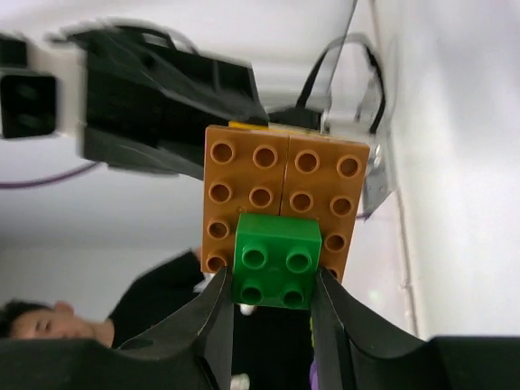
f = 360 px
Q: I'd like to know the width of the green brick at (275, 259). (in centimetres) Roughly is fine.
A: 3 centimeters
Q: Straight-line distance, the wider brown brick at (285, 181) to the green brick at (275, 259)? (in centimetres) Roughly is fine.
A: 3 centimeters
